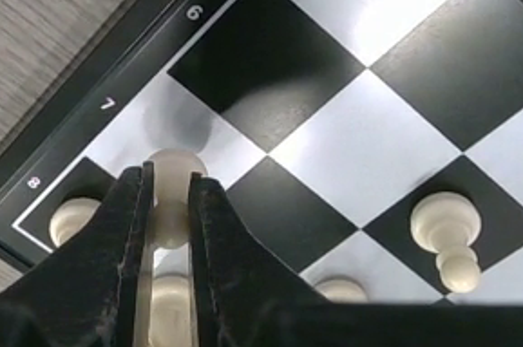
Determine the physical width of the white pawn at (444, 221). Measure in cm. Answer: 1.2 cm
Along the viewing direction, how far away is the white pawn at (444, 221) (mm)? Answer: 163 mm
